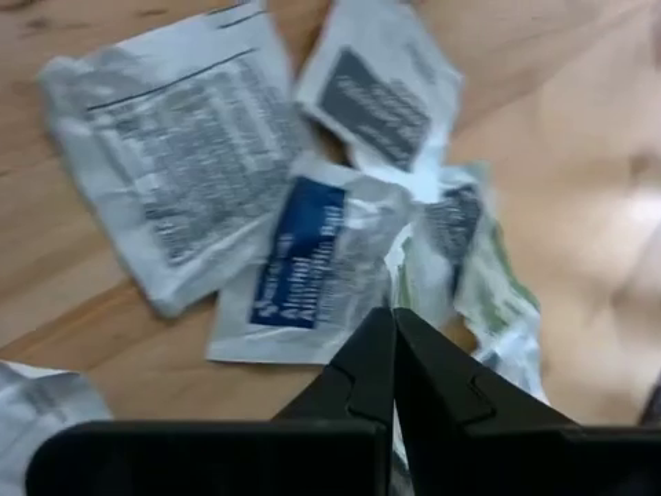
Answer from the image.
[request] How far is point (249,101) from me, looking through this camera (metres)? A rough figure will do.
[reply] 0.10 m
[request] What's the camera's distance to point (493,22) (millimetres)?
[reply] 160 mm
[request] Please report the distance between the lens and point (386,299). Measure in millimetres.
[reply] 124 mm
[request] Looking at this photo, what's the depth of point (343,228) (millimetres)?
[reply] 114 mm
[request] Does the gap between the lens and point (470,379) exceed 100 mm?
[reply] no
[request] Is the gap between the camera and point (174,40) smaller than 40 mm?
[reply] no
